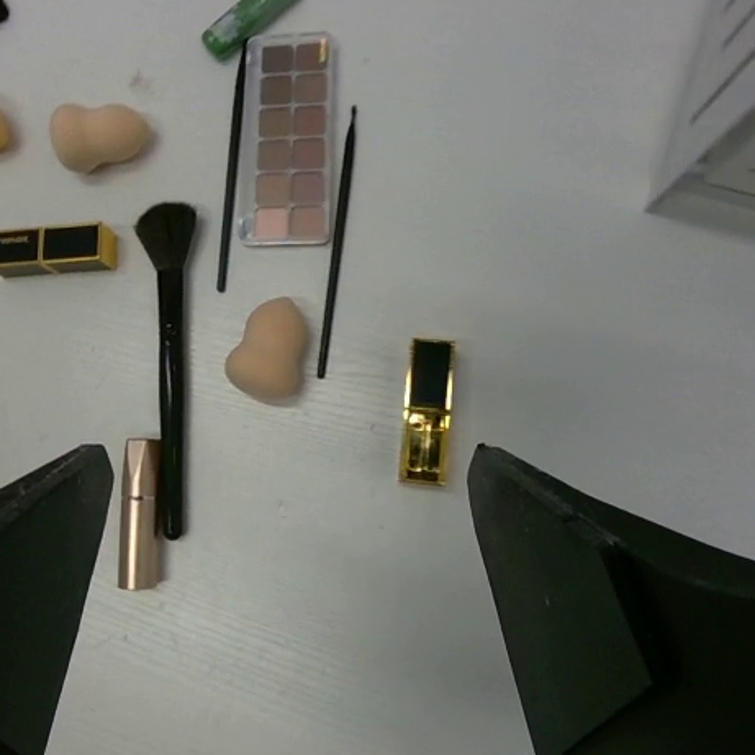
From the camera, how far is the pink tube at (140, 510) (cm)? 34.6 cm
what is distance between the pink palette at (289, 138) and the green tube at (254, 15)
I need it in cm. 8.1 cm
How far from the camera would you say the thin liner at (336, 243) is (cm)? 36.6 cm
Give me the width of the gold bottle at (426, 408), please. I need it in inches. 0.9 in
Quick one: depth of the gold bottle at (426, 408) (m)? 0.324 m
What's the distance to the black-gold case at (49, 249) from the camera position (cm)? 37.1 cm
